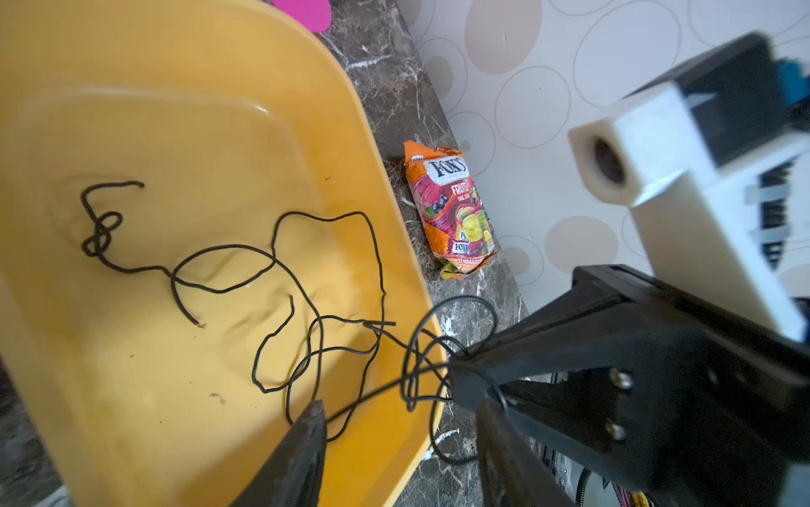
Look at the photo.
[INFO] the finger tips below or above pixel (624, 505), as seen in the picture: Above
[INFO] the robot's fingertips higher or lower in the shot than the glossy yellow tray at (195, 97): Lower
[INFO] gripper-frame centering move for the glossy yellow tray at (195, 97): 11.9 centimetres to the left; 8.9 centimetres up
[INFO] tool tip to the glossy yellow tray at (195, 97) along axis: 12.8 centimetres
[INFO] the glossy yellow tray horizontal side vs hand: Left
